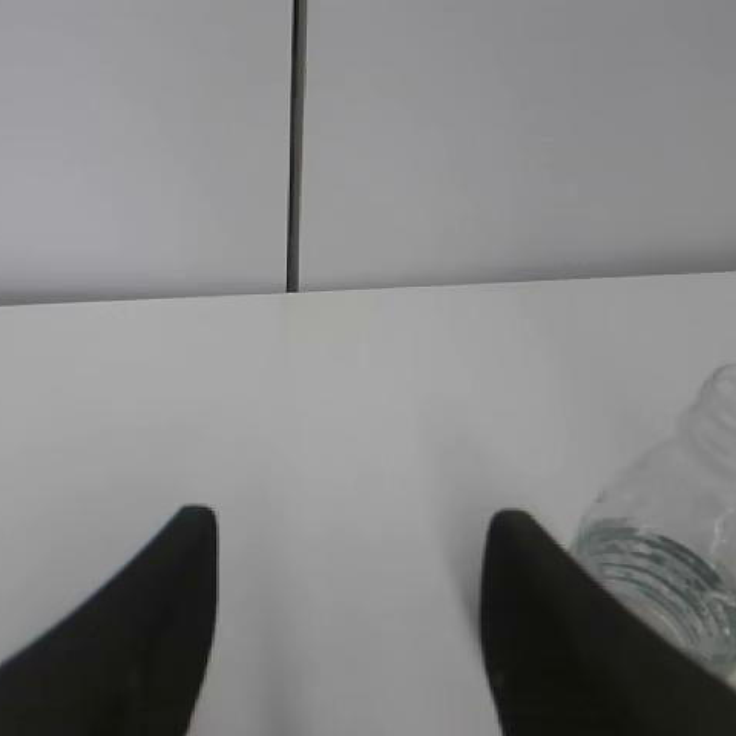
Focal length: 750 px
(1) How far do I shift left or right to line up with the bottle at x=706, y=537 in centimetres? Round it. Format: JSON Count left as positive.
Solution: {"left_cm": -10}
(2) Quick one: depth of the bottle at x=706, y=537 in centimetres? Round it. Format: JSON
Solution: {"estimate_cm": 21}
